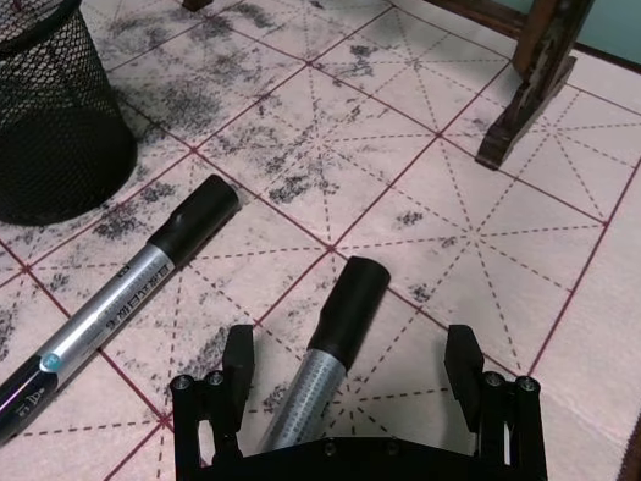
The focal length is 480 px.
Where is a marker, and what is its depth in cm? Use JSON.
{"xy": [15, 404], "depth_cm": 17.0}
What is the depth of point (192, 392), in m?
0.132
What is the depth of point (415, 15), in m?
0.363
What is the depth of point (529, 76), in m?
0.232
